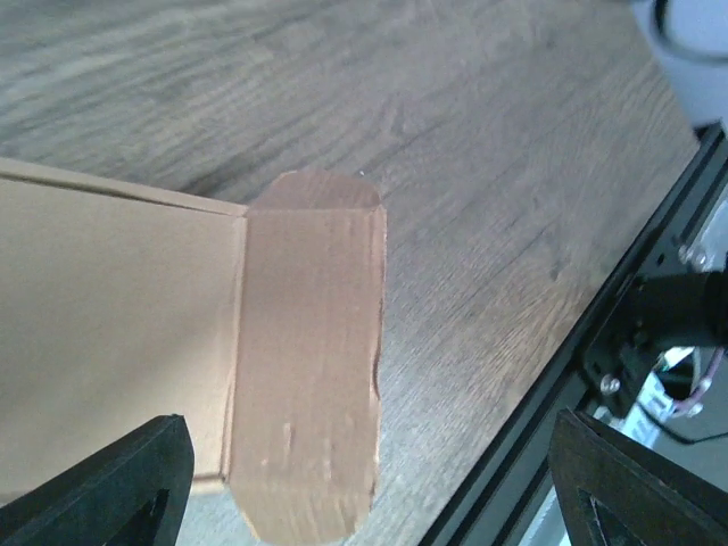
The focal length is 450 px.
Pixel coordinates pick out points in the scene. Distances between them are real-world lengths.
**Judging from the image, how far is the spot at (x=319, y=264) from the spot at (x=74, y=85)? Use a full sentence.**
The estimated distance from the spot at (x=74, y=85) to the spot at (x=319, y=264) is 15.6 cm.

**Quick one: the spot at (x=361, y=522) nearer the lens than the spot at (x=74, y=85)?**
Yes.

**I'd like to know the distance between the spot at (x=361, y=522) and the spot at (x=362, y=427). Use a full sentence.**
Between the spot at (x=361, y=522) and the spot at (x=362, y=427), the distance is 3.5 cm.

